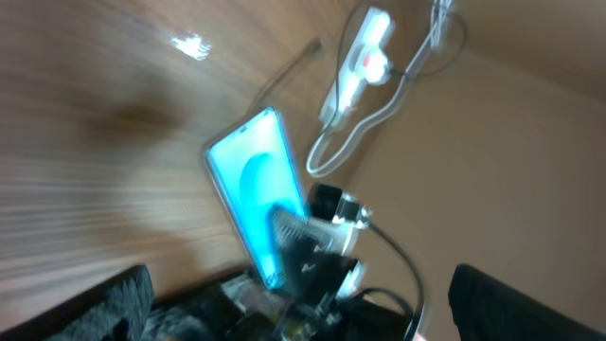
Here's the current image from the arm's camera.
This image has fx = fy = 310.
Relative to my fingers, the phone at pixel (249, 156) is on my left.
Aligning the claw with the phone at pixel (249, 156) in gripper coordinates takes 0.042 m to the left and 0.024 m down.
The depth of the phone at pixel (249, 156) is 0.241 m.
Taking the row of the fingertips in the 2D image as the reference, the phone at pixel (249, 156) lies above it.
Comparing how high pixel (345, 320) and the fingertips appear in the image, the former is lower.
